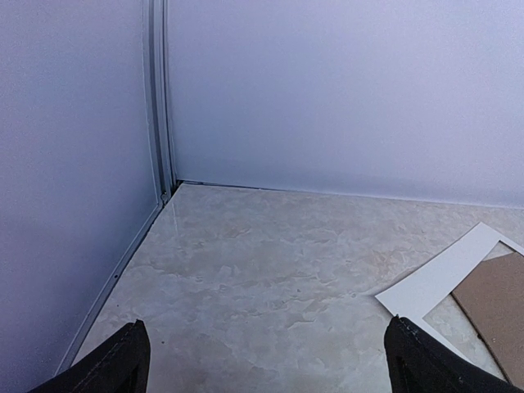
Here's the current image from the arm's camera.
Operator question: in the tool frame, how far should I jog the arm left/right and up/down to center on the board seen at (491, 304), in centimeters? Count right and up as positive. (+27.1, -13.7)
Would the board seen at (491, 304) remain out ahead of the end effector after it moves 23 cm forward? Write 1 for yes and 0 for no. 0
